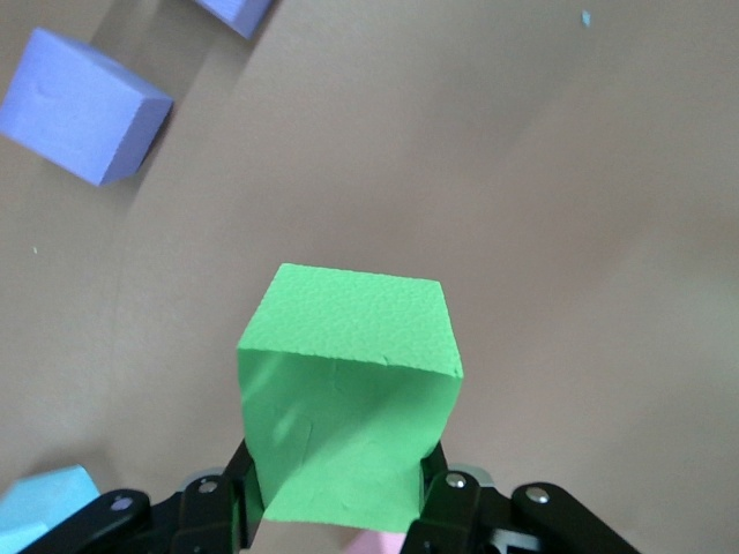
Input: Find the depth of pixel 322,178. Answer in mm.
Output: 332
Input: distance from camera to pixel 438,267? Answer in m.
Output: 0.367
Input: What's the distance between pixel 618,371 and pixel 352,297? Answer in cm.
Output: 37.8
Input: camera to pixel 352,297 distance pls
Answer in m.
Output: 0.147
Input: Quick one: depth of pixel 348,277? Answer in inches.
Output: 6.3
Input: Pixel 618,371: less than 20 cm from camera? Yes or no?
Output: no
